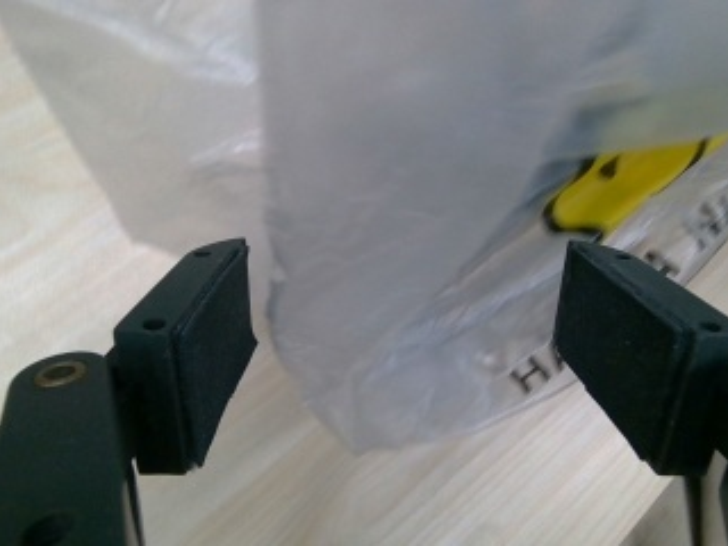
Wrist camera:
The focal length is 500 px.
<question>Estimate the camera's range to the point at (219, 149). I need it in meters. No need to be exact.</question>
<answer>0.21 meters</answer>
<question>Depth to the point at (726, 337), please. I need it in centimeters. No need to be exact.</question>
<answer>7 centimeters</answer>
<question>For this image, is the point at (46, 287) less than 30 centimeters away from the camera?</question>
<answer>yep</answer>
